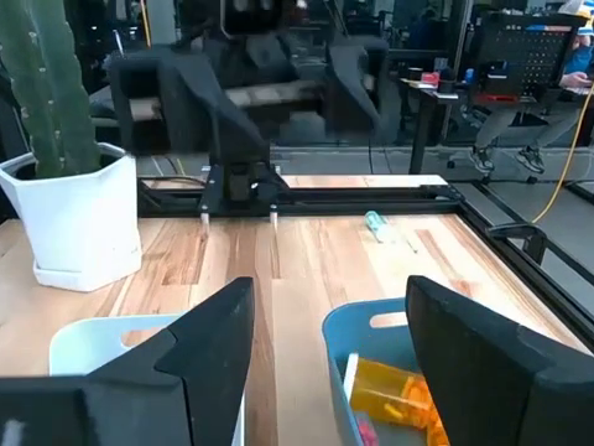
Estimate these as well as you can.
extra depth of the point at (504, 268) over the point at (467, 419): 459 mm
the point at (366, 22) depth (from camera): 3411 mm
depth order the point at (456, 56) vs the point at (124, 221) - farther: The point at (456, 56)
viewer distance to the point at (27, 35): 382 mm
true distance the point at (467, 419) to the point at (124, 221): 455 mm
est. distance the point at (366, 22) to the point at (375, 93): 3535 mm
